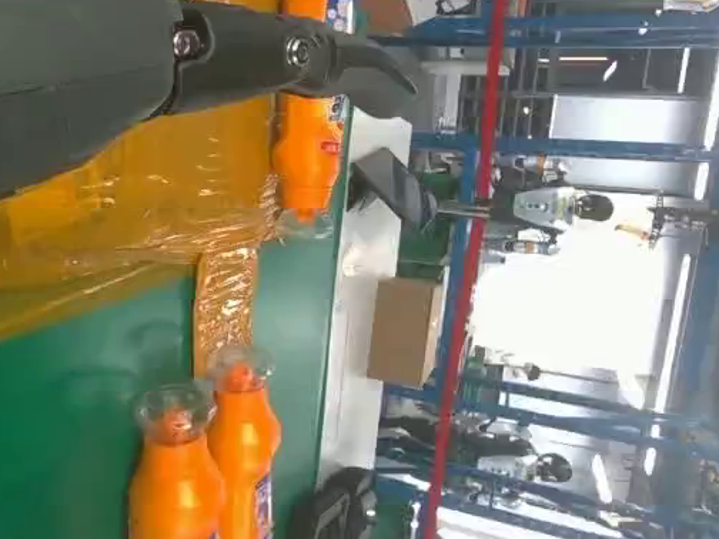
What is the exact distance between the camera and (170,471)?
428mm

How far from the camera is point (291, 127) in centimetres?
58.8

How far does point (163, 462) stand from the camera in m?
0.427

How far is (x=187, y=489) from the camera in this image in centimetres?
43.3

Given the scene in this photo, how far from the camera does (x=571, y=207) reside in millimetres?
3045

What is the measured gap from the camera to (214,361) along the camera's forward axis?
537 millimetres

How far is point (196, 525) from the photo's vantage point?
0.439 meters

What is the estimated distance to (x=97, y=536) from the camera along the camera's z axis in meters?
0.419

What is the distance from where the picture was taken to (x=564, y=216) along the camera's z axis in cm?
305.2
